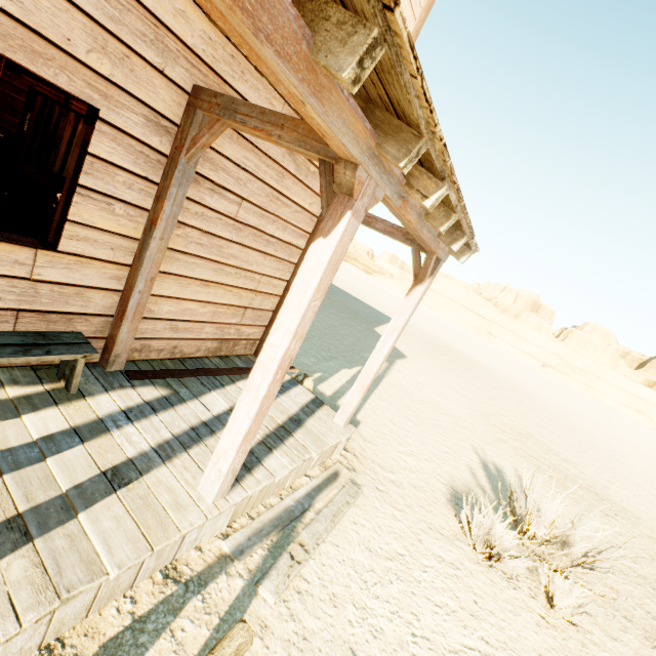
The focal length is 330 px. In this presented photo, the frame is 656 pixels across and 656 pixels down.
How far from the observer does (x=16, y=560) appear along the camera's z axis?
66.5 inches

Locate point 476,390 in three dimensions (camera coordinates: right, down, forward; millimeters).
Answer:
(6752, 2827, 14953)

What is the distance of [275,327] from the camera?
7.49ft

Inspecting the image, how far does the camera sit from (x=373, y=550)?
11.4 feet

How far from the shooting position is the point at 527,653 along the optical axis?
3209 millimetres

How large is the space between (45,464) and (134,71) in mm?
2884

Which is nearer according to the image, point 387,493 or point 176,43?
point 176,43

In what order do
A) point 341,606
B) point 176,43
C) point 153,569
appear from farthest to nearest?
point 341,606 → point 176,43 → point 153,569

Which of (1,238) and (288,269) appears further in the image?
(288,269)

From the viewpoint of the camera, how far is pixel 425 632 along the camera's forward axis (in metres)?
2.89

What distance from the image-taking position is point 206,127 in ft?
8.99

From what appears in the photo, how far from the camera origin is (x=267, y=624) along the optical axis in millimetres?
2363

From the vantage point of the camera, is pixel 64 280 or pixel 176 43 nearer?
pixel 176 43

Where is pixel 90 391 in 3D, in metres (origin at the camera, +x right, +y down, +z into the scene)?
(-2.17, 0.58, 3.00)

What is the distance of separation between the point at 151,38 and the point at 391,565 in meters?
5.09

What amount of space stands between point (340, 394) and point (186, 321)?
12.5 ft

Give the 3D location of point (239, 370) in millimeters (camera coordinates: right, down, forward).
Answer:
(-1266, 607, 4684)

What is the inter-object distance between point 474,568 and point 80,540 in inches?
163

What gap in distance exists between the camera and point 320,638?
2.45m

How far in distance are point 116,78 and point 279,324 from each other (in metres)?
2.16

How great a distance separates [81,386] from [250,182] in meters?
2.68

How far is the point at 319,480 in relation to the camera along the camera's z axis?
401cm

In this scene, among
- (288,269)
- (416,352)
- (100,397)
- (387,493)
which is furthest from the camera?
(416,352)
